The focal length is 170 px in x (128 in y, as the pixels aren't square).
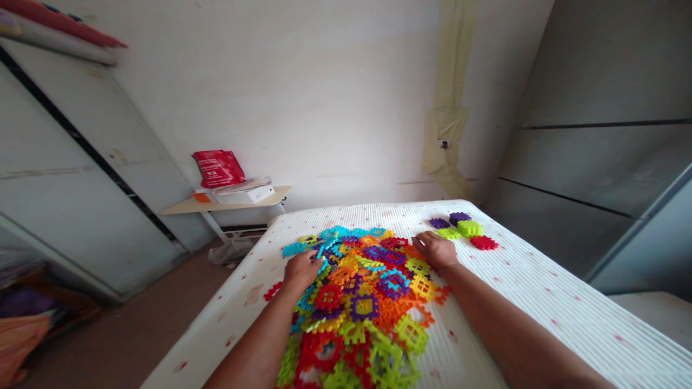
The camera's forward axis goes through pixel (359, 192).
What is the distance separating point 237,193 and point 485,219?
1.32 meters

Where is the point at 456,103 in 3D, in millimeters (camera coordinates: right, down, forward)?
(621, -761, 1092)

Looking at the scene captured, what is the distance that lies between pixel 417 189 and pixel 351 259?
1223mm

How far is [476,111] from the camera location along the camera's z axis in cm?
111.8

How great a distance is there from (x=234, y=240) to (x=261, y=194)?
0.51 meters

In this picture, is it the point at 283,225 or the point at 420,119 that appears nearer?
the point at 283,225

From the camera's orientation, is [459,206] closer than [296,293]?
No

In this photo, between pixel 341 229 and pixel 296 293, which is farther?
pixel 341 229

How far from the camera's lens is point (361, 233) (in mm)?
572

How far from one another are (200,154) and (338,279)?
145.4 centimetres

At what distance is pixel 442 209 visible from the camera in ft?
2.24

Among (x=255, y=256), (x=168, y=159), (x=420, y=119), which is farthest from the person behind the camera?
(x=168, y=159)

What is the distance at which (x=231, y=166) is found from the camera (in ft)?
4.21

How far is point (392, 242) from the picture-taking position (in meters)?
0.51

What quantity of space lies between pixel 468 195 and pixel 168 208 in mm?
2363

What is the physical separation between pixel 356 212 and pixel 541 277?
1.830 feet

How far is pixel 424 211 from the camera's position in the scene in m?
0.68

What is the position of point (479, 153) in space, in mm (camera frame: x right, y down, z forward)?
(885, -381, 1256)

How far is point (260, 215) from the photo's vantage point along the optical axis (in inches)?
65.46

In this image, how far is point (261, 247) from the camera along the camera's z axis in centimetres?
55.9

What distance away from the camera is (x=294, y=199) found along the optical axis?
1.59 metres

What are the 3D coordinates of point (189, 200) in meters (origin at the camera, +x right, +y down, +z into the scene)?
(-1.274, 0.087, 1.276)

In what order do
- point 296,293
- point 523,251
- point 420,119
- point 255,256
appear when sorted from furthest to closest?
point 420,119 > point 255,256 > point 523,251 > point 296,293
